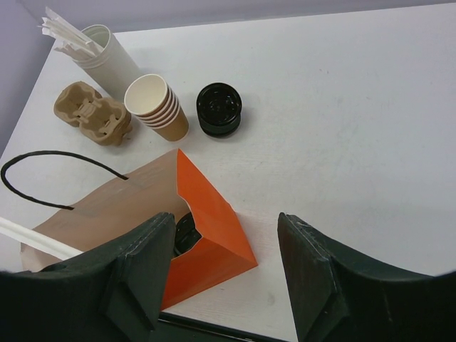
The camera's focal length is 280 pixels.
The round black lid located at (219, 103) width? Best guess: 8.5 centimeters.
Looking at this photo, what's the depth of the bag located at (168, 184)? Looks like 35.4 centimeters.
